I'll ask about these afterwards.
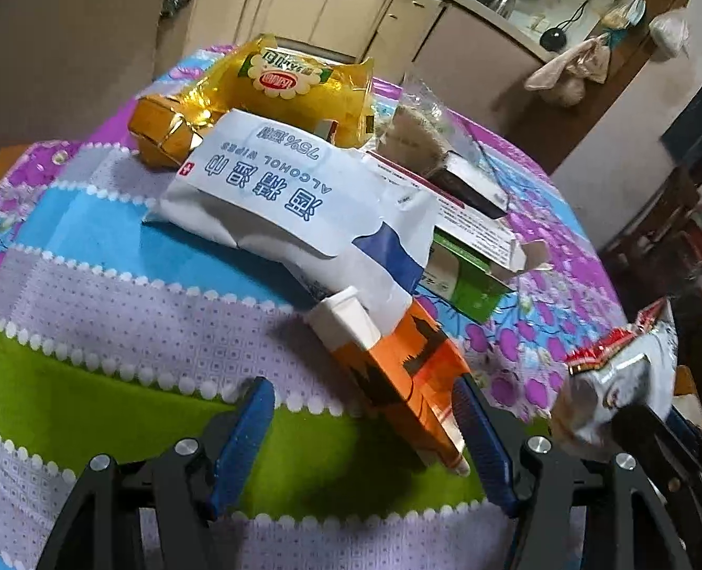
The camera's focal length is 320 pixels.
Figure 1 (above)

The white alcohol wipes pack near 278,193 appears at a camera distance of 12 centimeters.
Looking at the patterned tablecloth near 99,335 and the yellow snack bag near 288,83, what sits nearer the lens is the patterned tablecloth.
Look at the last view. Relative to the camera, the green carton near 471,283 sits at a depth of 17 centimeters.
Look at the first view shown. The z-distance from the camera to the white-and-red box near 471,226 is 16 centimeters.
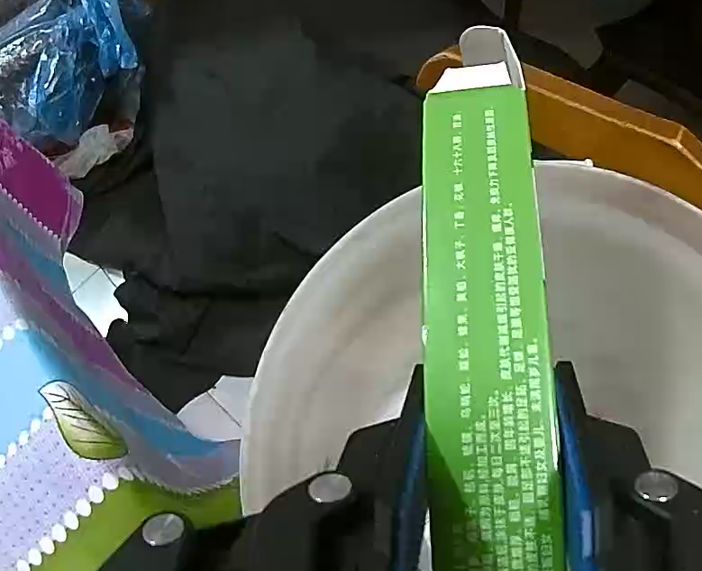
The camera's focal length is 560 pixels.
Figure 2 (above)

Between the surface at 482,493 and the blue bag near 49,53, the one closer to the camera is the surface at 482,493.
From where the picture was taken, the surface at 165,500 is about 20 centimeters away.
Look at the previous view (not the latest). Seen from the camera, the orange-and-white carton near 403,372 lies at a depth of 10 centimeters.
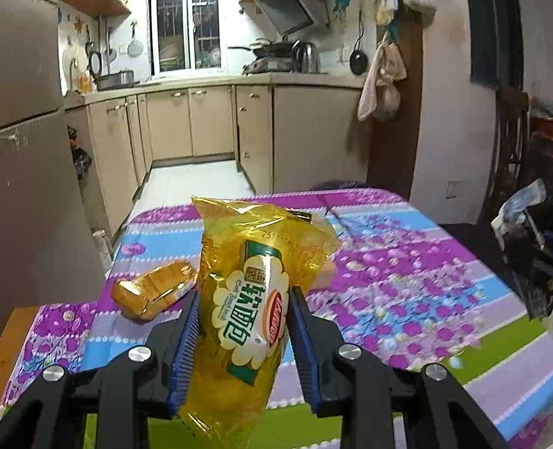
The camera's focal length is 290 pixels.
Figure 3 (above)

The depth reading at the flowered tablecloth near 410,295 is 35 centimeters.
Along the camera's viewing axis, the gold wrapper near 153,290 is 30 centimeters out.
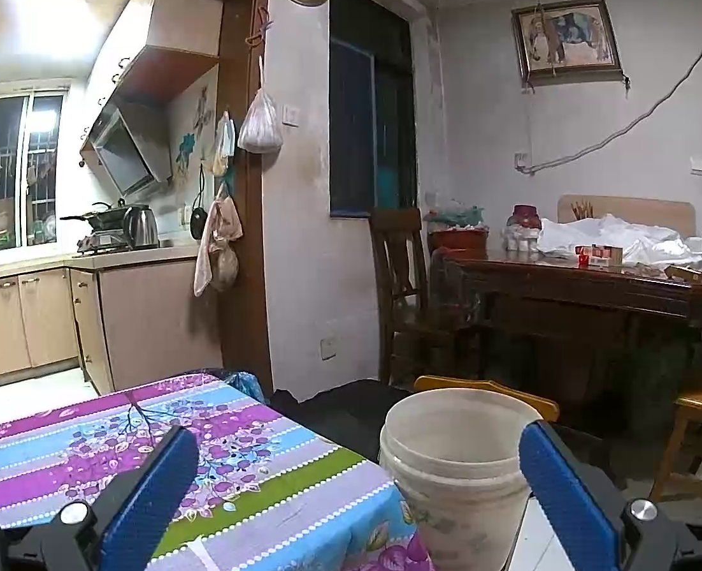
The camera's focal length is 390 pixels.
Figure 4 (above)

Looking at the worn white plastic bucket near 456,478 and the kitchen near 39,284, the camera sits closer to the worn white plastic bucket.
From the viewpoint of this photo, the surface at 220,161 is 139 centimeters away.
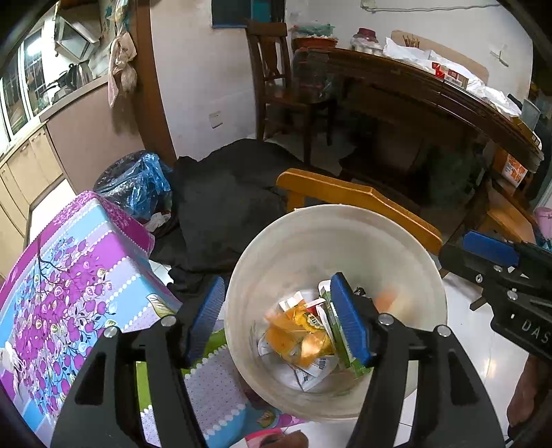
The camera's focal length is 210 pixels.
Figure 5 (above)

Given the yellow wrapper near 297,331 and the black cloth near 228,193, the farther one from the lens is the black cloth.
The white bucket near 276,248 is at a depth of 27 centimeters.
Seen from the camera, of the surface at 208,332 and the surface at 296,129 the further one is the surface at 296,129.
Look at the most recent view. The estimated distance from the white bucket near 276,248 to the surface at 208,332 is 19 centimeters.
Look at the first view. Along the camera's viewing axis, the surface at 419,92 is 14 centimeters out.
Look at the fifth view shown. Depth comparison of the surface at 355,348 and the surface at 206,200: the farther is the surface at 206,200.
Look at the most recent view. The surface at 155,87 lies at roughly 68 centimeters from the camera.
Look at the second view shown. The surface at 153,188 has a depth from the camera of 89 centimeters.
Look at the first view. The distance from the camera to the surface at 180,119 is 14 centimeters.
